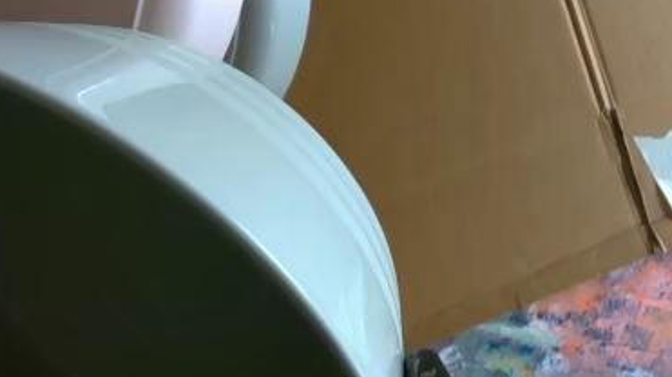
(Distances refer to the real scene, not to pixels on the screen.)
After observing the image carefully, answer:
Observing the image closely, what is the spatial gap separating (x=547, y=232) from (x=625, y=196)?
116 millimetres

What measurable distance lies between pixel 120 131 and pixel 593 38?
0.74 meters

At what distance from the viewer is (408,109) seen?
2.398 feet

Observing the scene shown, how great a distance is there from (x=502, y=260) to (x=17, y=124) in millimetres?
749

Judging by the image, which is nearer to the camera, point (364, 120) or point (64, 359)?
point (64, 359)

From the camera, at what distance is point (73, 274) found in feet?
0.44

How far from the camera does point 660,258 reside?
0.80 metres

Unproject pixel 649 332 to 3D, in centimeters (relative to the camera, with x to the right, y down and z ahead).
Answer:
(46.9, 21.6, 84.0)

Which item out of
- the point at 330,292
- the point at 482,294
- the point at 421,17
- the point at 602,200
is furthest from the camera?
the point at 482,294

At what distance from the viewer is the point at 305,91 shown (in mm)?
730

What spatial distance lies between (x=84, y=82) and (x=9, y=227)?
7.2cm

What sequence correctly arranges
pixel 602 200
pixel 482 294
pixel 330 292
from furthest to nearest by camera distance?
pixel 482 294, pixel 602 200, pixel 330 292

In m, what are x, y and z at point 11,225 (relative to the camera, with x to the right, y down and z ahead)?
(-0.067, 0.008, 0.131)

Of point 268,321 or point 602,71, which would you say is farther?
point 602,71

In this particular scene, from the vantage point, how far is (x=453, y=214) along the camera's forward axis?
0.78m

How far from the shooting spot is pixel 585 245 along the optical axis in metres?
0.79

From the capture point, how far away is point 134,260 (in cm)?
13.1

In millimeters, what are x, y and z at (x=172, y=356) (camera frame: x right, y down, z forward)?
(-35, 37, 135)

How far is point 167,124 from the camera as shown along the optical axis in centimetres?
7.5

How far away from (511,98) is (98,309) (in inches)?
26.05

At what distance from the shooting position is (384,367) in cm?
7.8

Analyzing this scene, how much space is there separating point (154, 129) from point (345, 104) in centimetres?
66.9

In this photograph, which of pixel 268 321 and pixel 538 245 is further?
pixel 538 245
